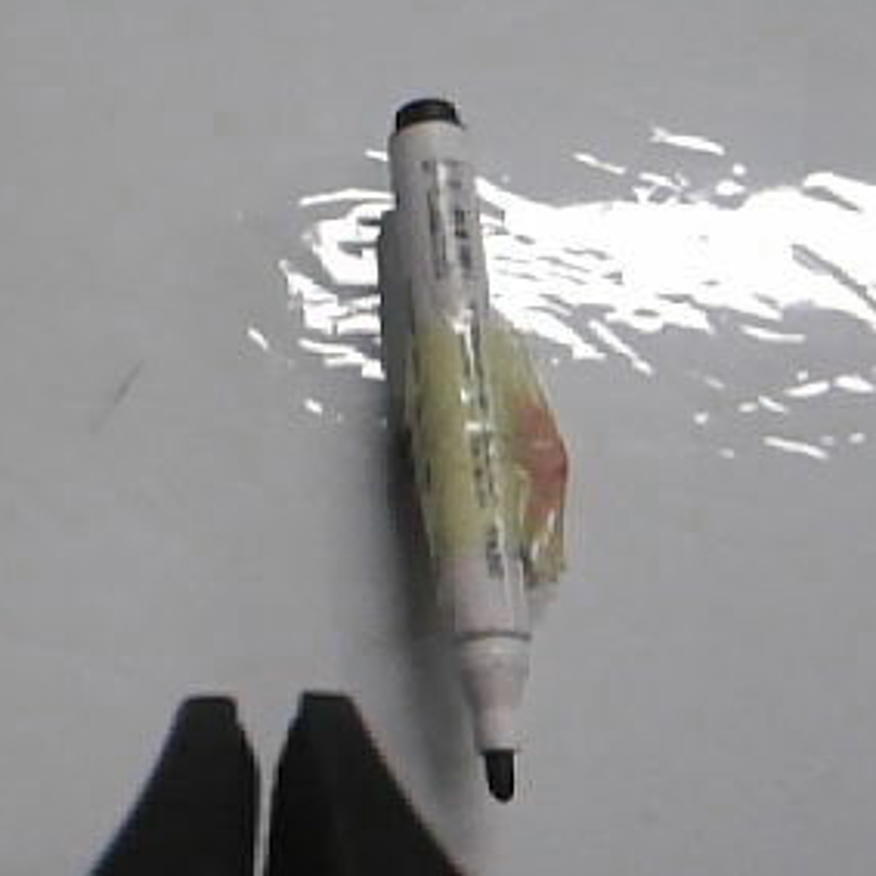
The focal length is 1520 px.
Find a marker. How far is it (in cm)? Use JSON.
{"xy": [444, 338], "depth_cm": 27.3}
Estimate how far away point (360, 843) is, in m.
0.09
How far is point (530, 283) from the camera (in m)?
0.31
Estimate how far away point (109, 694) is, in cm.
27.5
